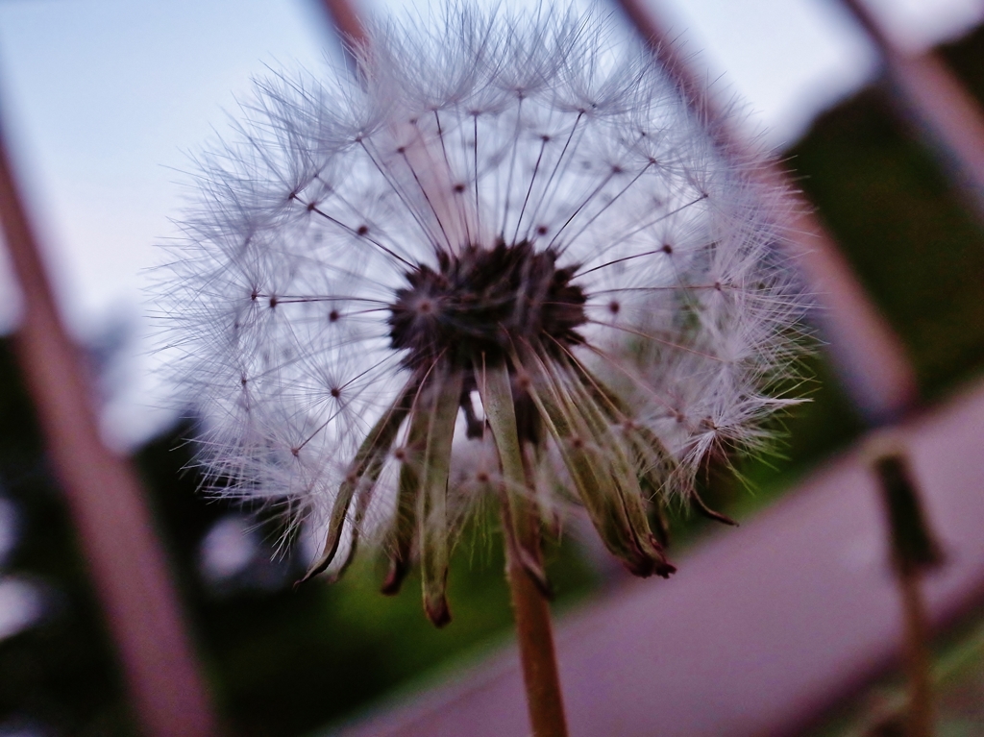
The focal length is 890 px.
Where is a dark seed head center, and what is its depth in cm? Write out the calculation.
Location: (485, 305)
Edge pixels: (388, 321), (581, 291)
Span in pixels = sqrt((581 - 388)^2 + (321 - 291)^2) = 195 px
Physical span: about 1.3 cm
Distance = focal length * physical span / span in pixels = 890 * 1.3 / 195 = 5.9 cm
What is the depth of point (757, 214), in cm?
6.4
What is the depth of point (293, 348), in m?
0.064
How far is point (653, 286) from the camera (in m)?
0.068
